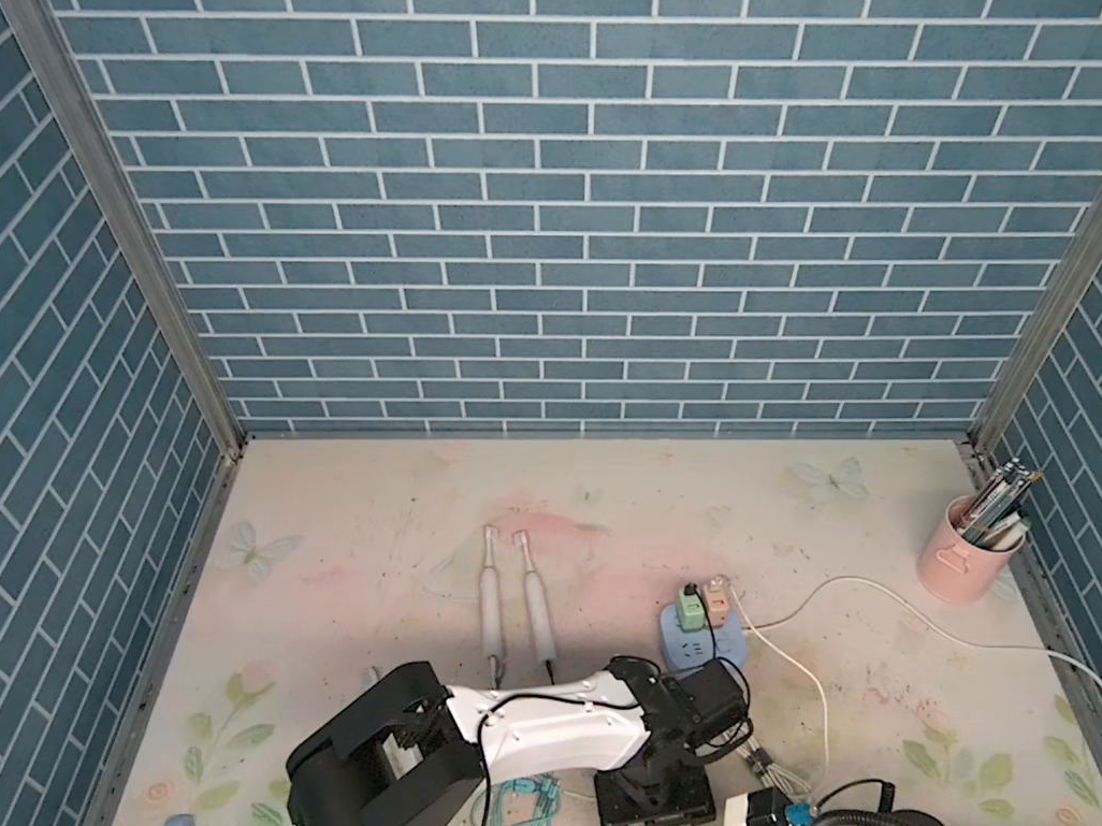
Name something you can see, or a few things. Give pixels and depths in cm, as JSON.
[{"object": "green plug adapter", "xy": [691, 617], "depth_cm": 94.9}, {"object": "pink plug adapter", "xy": [718, 590], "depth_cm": 96.1}, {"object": "white power strip cord", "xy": [933, 616], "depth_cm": 103.6}, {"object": "pink pen holder cup", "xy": [971, 540], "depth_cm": 100.1}]
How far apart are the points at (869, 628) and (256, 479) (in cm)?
90.2
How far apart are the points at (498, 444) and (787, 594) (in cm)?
49.8
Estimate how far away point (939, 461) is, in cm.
123.2
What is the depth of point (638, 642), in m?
0.996
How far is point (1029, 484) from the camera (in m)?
0.954
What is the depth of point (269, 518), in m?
1.141
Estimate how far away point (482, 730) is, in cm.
50.7
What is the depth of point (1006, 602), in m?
1.056
